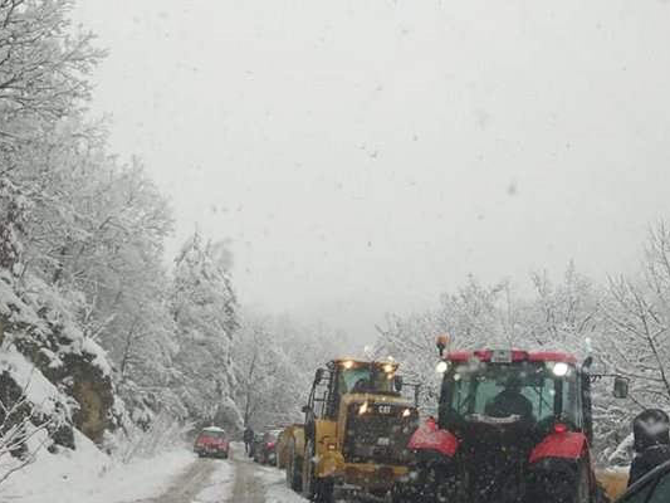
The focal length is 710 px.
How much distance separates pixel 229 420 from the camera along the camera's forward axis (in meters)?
52.7

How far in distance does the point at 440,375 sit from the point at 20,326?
11.2 metres

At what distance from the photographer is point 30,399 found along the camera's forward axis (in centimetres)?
1427

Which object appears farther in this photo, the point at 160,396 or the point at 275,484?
the point at 160,396

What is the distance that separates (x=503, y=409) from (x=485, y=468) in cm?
76

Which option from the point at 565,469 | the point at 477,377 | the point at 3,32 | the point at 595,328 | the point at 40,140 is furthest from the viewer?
the point at 595,328

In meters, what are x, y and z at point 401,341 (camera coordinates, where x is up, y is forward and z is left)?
(-4.16, 33.06, -3.08)

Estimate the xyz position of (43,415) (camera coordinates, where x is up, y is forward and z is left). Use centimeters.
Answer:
(-338, 1463, 600)

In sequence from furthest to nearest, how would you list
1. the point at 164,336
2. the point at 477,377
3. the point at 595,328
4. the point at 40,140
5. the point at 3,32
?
the point at 164,336
the point at 595,328
the point at 40,140
the point at 3,32
the point at 477,377

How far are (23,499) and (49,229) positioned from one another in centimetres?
1289

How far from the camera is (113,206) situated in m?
27.5

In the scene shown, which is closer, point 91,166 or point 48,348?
point 48,348

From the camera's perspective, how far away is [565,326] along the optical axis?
24250 mm

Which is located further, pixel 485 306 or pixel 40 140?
pixel 485 306

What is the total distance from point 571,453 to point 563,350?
1572cm

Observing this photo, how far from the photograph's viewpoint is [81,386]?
19352mm

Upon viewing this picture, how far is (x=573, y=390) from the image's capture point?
341 inches

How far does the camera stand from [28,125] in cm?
1791

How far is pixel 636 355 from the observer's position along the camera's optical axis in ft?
65.0

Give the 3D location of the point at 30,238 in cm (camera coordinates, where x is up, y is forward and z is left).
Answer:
(38, 2052, 878)

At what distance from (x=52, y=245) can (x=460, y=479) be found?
1838 centimetres

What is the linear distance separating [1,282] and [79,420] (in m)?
5.39

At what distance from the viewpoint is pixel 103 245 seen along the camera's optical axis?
26.3 metres
